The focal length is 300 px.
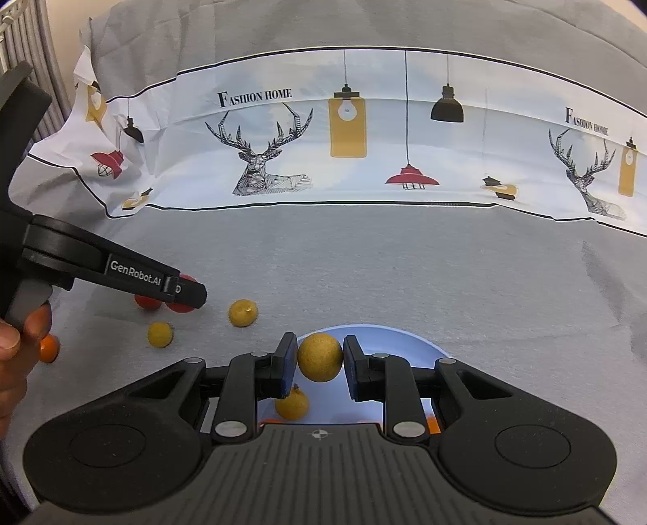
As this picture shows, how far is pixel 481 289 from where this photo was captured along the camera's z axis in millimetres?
295

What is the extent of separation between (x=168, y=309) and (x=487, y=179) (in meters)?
0.501

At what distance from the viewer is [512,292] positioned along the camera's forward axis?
0.287m

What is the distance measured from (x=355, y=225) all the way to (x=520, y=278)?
216mm

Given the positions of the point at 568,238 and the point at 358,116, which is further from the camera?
the point at 358,116

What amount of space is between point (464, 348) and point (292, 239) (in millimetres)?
234

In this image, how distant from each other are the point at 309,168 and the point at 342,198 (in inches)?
4.02

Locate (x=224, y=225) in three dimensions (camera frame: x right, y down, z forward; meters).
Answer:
(-0.131, -0.063, 0.402)

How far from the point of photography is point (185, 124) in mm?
480

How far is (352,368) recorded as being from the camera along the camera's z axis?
0.103 meters

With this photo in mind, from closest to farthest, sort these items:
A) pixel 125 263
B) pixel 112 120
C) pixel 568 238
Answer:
pixel 125 263 < pixel 568 238 < pixel 112 120

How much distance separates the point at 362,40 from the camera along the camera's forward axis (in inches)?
14.84

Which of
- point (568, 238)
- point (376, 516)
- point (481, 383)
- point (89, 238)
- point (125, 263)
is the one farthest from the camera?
point (568, 238)

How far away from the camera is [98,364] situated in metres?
0.262

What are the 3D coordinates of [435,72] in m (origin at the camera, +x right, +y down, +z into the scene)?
(0.188, -0.322, 0.387)

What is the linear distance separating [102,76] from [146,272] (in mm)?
628

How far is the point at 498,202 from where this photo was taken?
376mm

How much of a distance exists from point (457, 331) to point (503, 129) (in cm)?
38.3

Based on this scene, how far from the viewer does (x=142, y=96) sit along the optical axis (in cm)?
44.5

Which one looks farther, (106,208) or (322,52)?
(106,208)

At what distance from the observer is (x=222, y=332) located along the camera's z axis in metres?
0.293

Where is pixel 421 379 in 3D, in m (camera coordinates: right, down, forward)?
(0.033, 0.035, 0.090)

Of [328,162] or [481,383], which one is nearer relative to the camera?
[481,383]
